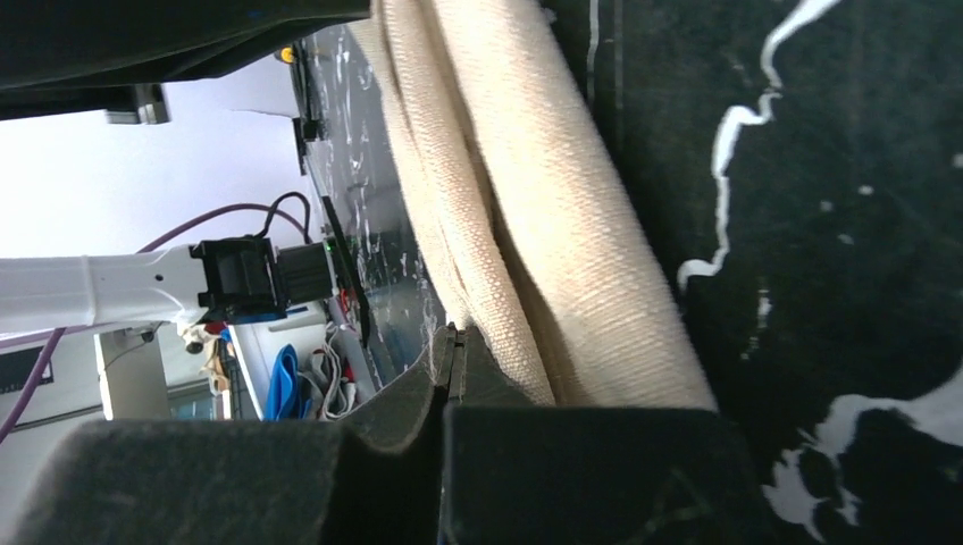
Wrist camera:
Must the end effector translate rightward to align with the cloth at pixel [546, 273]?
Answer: yes
